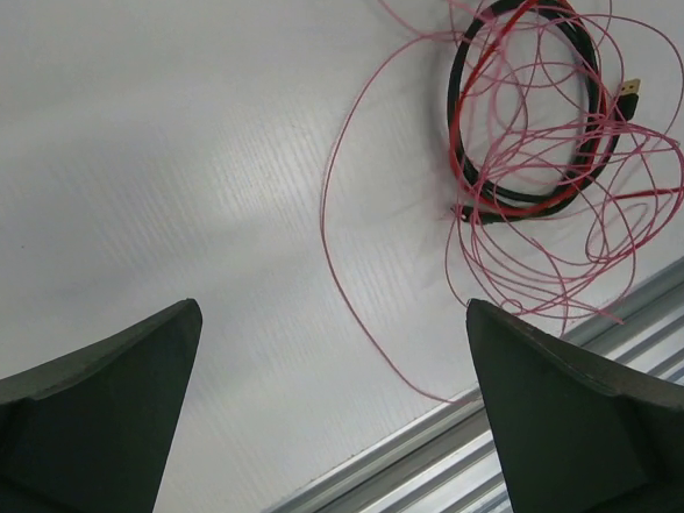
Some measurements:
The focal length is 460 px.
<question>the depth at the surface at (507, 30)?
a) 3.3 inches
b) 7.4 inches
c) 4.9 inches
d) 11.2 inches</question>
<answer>d</answer>
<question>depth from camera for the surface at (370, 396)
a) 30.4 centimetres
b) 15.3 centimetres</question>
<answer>a</answer>
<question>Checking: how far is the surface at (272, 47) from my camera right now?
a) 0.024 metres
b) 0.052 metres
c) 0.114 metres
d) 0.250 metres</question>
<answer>d</answer>
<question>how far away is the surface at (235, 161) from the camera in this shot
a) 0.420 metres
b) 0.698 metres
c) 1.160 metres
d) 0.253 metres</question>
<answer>d</answer>
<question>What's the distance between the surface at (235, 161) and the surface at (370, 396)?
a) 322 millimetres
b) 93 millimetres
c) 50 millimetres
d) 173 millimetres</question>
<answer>d</answer>
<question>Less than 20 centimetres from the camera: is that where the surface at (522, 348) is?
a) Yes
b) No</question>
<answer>a</answer>
